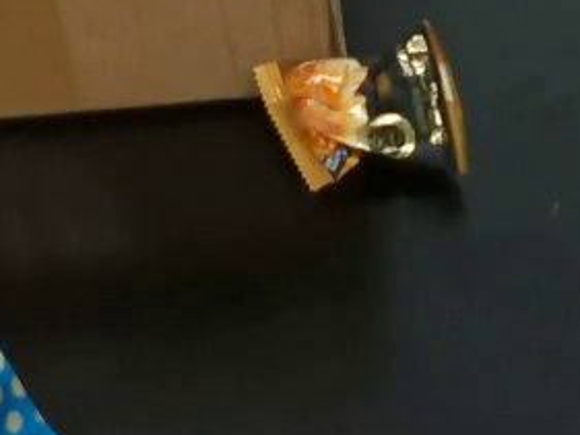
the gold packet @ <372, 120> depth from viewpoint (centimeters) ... 46.5
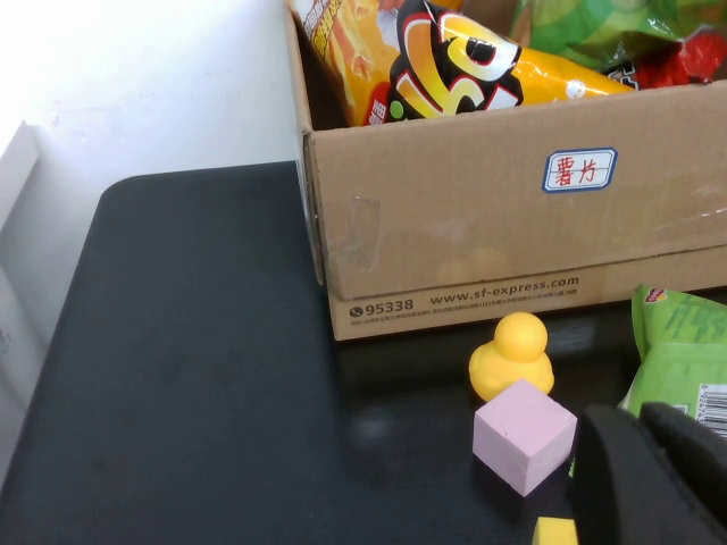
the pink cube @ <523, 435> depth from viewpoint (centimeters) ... 34.8
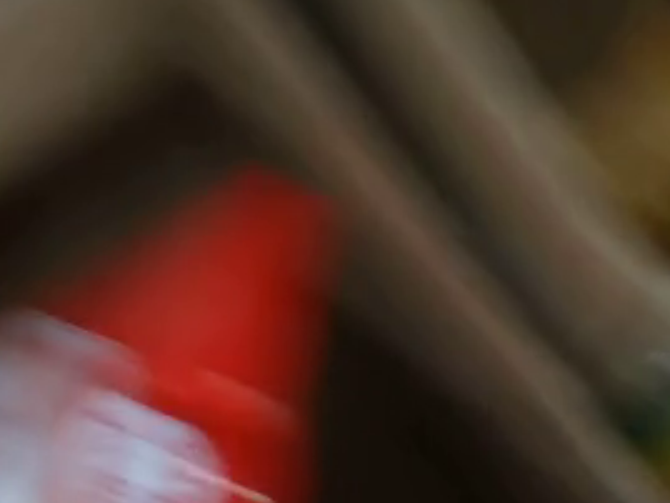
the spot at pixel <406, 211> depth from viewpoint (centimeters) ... 34.8
